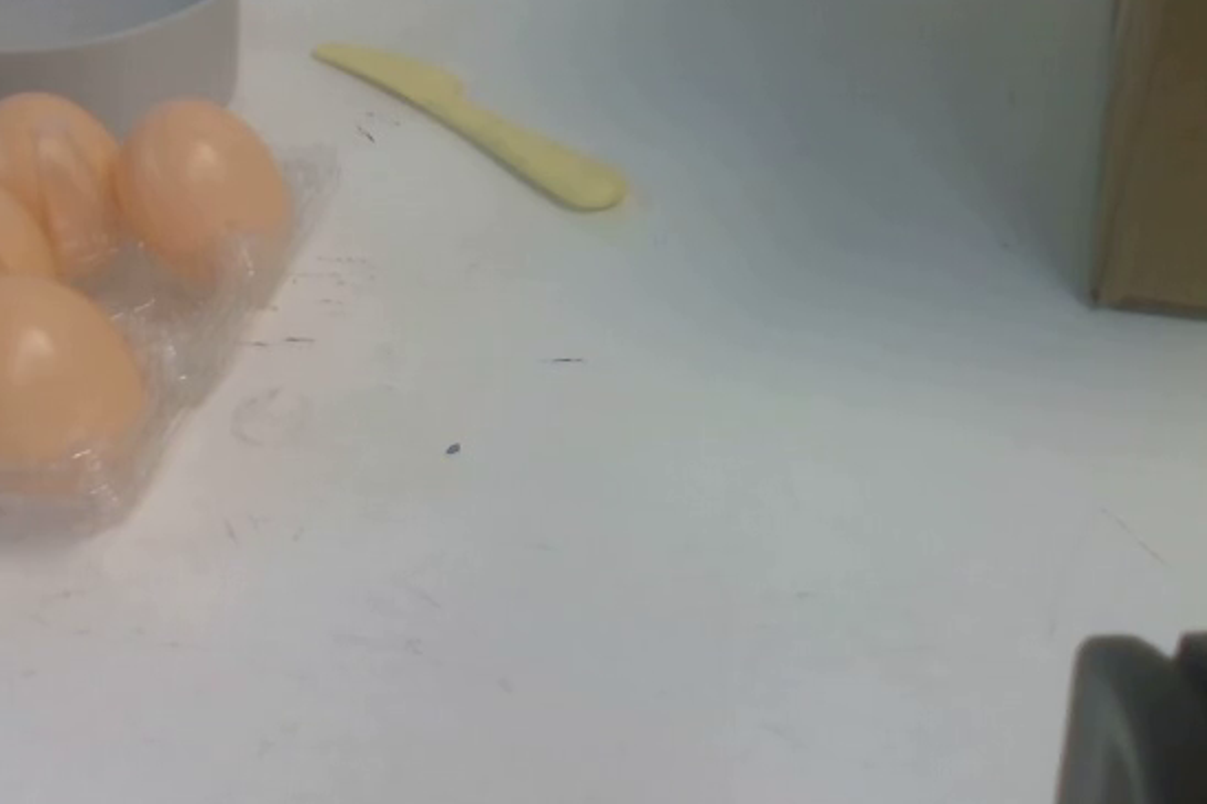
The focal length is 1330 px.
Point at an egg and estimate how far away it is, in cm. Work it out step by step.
Pixel: (201, 188)
Opposite edges: (150, 249), (260, 138)
Size in pixels = √((260 - 150)² + (249 - 138)²) = 156 px
Actual size ≈ 4.5 cm
Depth = focal length × actual size / size in pixels = 1330 × 4.5 / 156 = 38.4 cm
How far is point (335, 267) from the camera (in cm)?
41.1
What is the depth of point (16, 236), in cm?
34.7
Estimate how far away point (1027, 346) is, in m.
0.37
